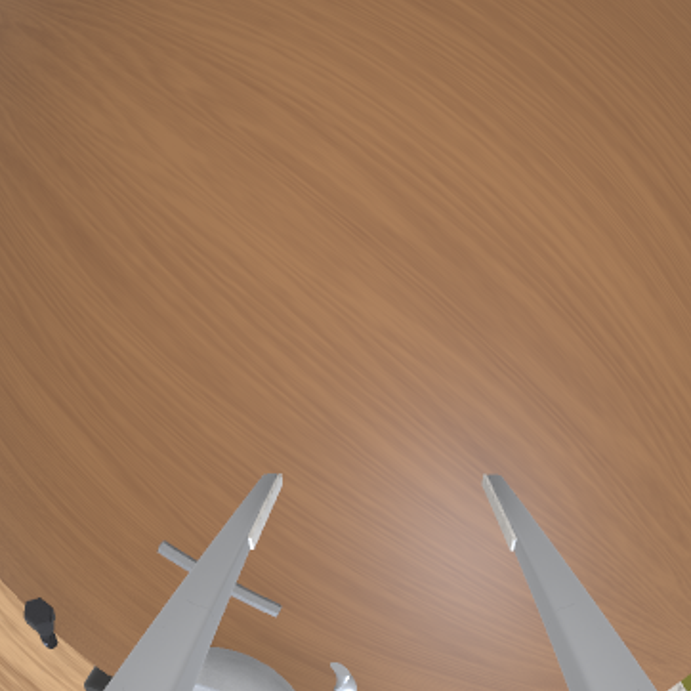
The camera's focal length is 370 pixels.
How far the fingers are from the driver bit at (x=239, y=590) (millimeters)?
89 mm
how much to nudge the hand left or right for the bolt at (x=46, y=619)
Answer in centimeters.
25.3 cm to the left
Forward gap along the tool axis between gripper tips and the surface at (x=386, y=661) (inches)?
0.2 in
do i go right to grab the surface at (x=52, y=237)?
no
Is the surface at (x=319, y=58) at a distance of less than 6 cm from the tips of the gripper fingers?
no
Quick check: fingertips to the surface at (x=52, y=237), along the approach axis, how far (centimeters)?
0.8 cm
